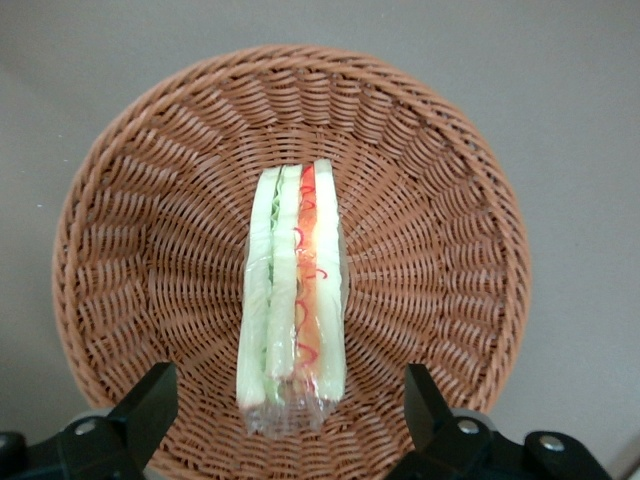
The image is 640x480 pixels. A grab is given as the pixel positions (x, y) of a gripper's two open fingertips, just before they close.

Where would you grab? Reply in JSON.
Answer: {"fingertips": [[224, 277], [361, 275]]}

